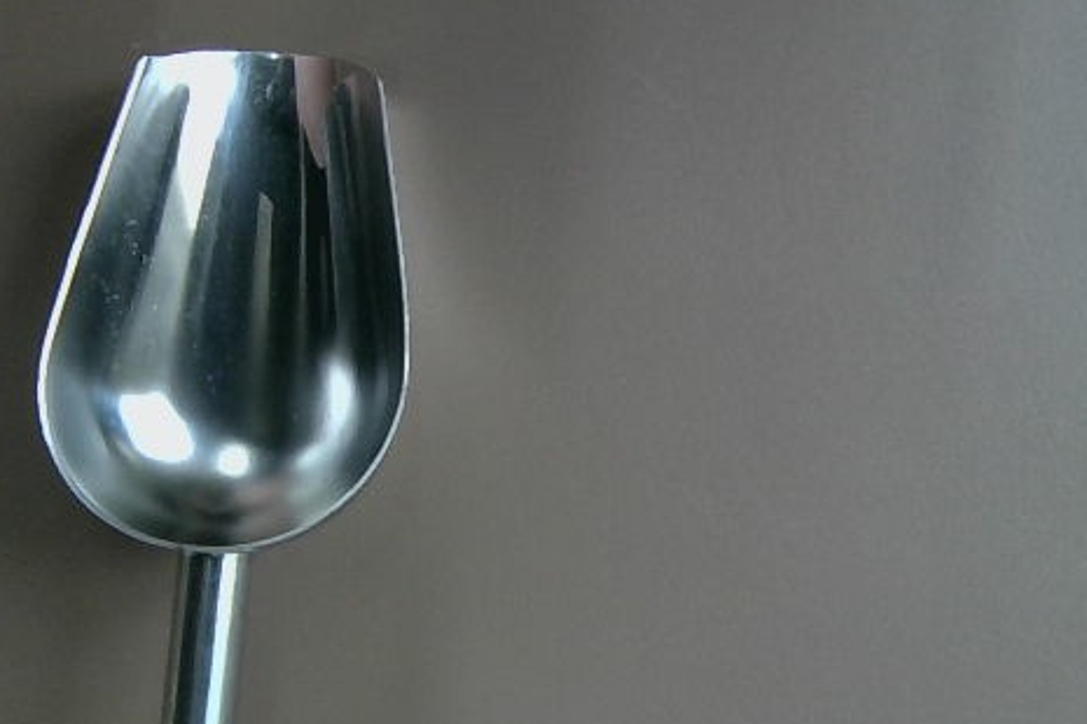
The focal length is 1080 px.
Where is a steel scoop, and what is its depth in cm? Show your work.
Position in the image: (232, 365)
Endpoints: (40, 426), (330, 515)
Apparent span = √((330 − 40)² + (515 − 426)²) = 303 px
Actual span ≈ 7.9 cm
Depth = focal length × actual span / apparent span = 1080 × 7.9 / 303 = 28.2 cm
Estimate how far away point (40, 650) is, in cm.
33.0
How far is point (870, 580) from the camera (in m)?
0.330
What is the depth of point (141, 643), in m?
0.330
